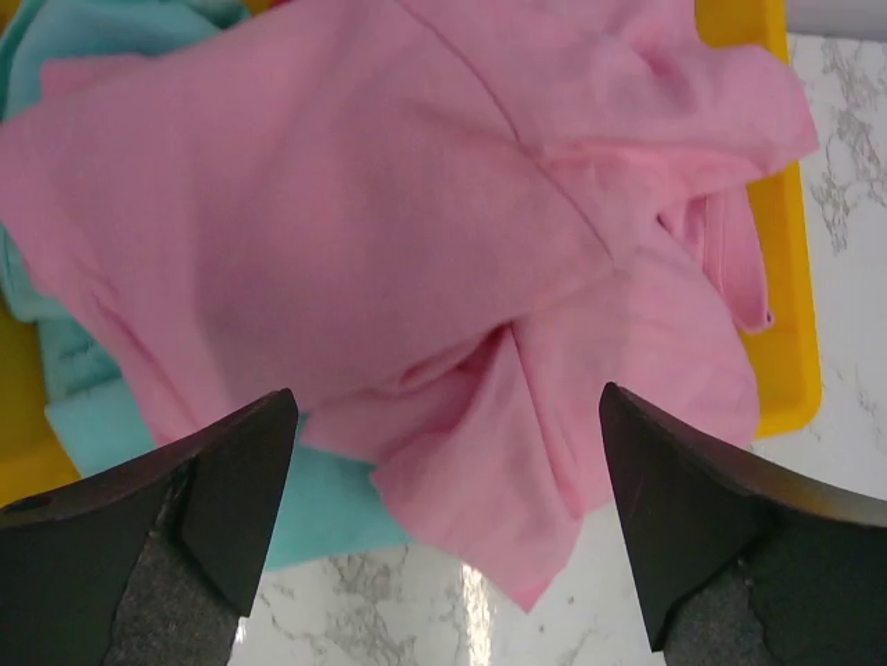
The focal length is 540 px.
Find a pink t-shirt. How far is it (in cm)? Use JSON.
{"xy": [416, 208], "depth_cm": 16.4}
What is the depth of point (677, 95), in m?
0.19
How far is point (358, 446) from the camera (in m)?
0.18
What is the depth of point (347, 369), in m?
0.16
